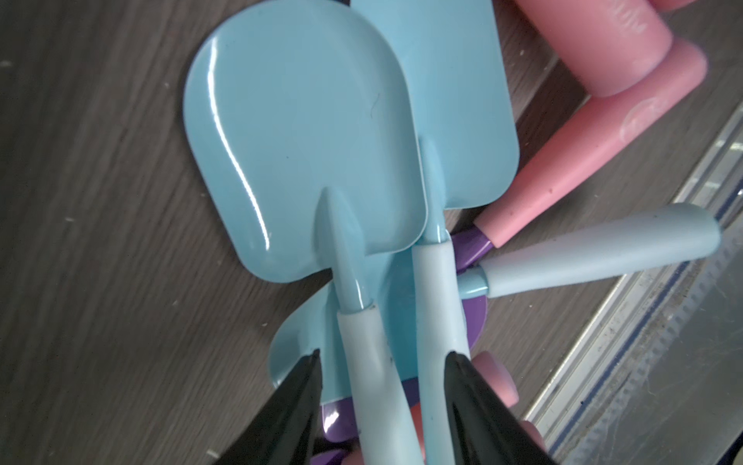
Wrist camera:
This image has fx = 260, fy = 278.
[INFO] the pale handle seen at (671, 235) L/R of the gripper: right
